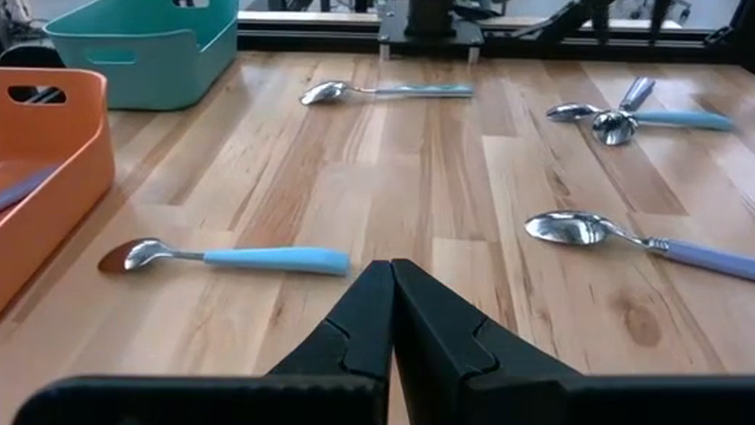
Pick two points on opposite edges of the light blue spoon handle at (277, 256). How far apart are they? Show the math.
Real span ~ 8.8 cm
Endpoints: (206, 251), (349, 263)
Span in the image = sqrt((349 - 206)**2 + (263 - 251)**2) = 144 px
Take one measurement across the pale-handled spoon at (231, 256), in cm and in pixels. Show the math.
Real span ~ 15.4 cm
Endpoints: (106, 255), (347, 258)
Span in the image = sqrt((347 - 106)**2 + (258 - 255)**2) = 241 px
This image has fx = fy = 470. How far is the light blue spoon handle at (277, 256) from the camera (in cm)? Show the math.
Depth = focal length * real span / span in the image = 470 * 8.8 / 144 = 28.7 cm
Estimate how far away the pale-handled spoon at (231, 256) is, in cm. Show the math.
Depth = focal length * real span / span in the image = 470 * 15.4 / 241 = 30.0 cm
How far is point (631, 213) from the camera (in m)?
0.32
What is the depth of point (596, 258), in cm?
28.7
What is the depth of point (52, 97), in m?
0.36
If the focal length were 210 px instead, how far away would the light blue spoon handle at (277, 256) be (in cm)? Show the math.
Depth = focal length * real span / span in the image = 210 * 8.8 / 144 = 12.8 cm
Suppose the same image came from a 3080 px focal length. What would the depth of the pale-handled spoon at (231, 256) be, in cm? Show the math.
Depth = focal length * real span / span in the image = 3080 * 15.4 / 241 = 196.8 cm
